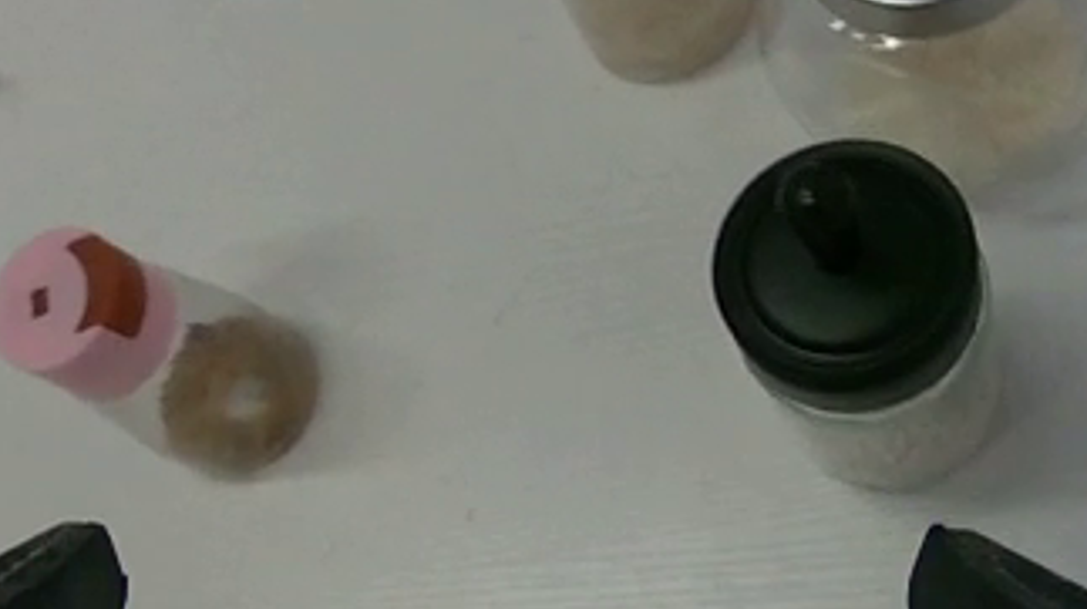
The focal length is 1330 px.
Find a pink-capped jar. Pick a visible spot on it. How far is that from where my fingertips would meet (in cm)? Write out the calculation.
Where the fingertips would meet: at (507, 554), depth: about 14.9 cm
Pink-capped jar: at (169, 354), depth: about 41.2 cm
Forward = object depth - fingertip depth = 41.2 - 14.9 = 26.3 cm
Right of the fingertips: about -10.5 cm
Down from the fingertips: about -2.5 cm
Straight-line distance = sqrt(forward^2 + right^2 + down^2) = sqrt(26.3^2 + (-10.5)^2 + (-2.5)^2) = 28.4 cm
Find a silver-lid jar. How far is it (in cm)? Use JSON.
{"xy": [947, 38], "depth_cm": 33.9}
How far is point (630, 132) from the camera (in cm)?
46.1
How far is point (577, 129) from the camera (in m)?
0.47
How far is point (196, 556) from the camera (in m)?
0.47
